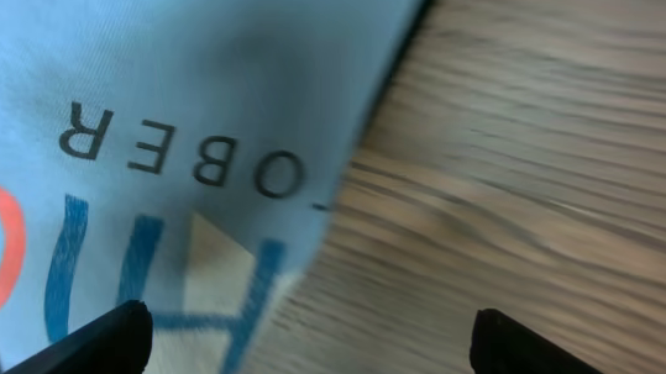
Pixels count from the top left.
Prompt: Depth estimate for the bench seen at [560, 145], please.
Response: 11.9 cm or so.

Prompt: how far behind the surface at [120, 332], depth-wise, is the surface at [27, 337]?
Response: The surface at [27, 337] is 3.9 cm farther back.

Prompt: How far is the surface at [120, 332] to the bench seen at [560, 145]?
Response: Close to 12.4 cm.

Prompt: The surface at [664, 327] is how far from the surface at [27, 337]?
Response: That's roughly 19.6 cm.

